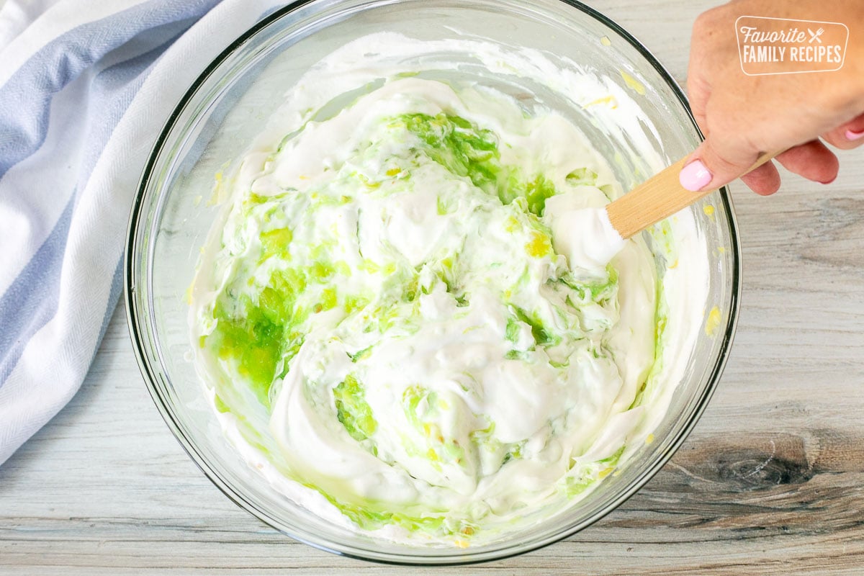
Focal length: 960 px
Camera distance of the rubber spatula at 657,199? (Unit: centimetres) 38.9cm
